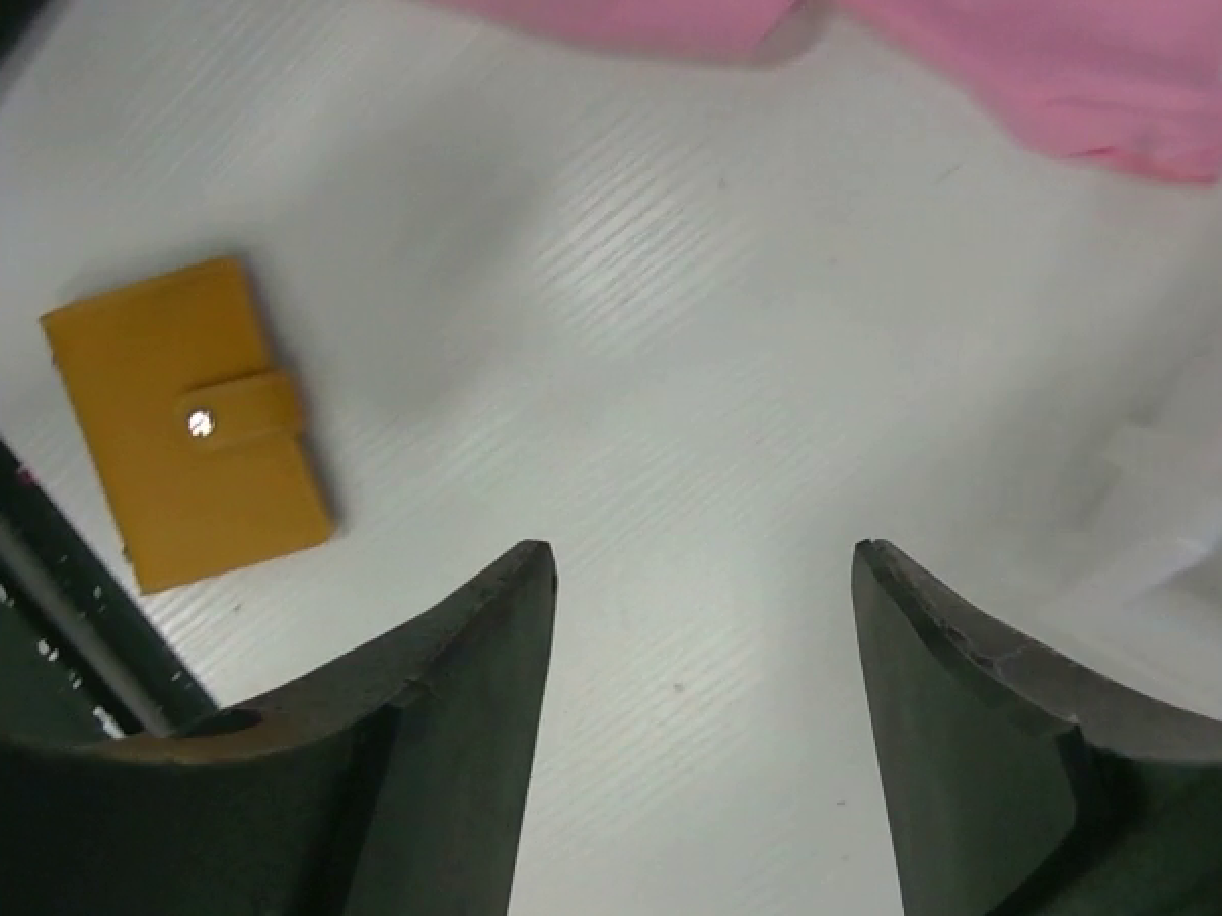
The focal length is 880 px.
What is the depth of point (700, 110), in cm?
27.7
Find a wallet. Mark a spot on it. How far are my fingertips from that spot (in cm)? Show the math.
Where the fingertips would meet: at (701, 556), depth ~ 15.0 cm
Wallet: at (181, 392), depth ~ 29.8 cm
Ahead = object depth - fingertip depth = 29.8 - 15.0 = 14.8 cm
Right of the fingertips ~ -18.0 cm
Down from the fingertips ~ -3.9 cm
Straight-line distance = sqrt(ahead**2 + right**2 + down**2) = sqrt(14.8**2 + (-18.0)**2 + (-3.9)**2) = 23.6 cm
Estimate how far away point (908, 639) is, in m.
0.109
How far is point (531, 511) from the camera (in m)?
0.303
